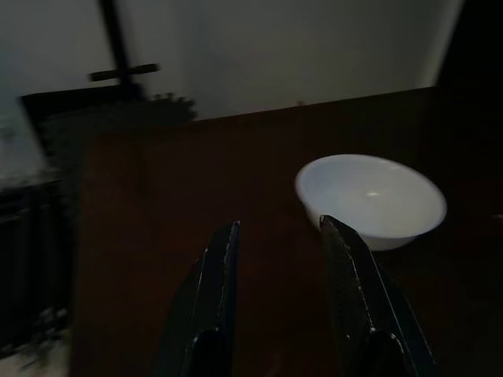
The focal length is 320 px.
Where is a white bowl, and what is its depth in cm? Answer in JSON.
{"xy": [388, 202], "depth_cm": 39.5}
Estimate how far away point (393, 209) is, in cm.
38.7
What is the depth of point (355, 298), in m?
0.075
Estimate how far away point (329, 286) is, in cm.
9.3
